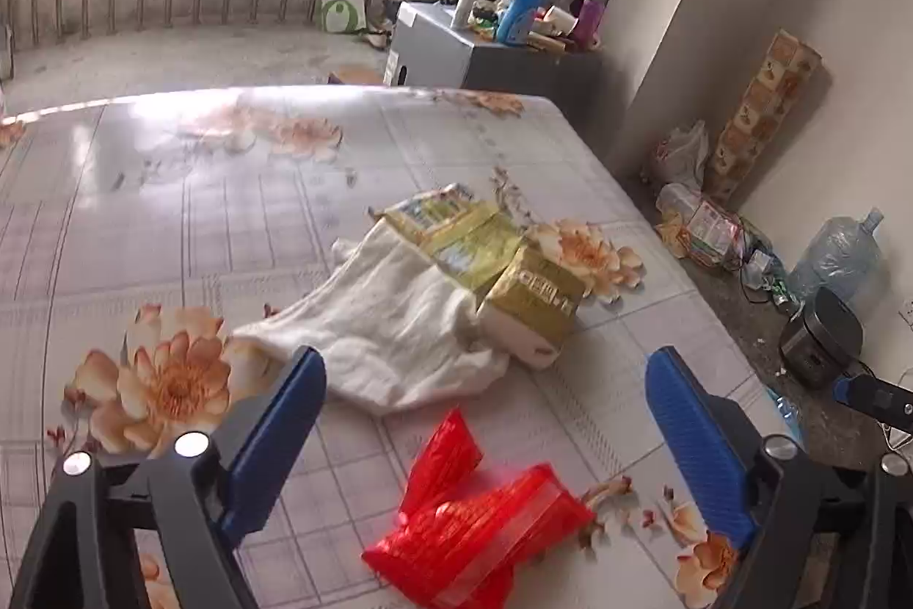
**Suppose the black cooker at [820, 338] and the gold packet at [534, 294] traded spots. Would the black cooker at [820, 338] then be nearer the camera than the gold packet at [534, 294]?**
Yes

**If you ran a tape measure from the lens to each object, which of the black cooker at [820, 338] or the gold packet at [534, 294] would give the larger reading?**
The black cooker

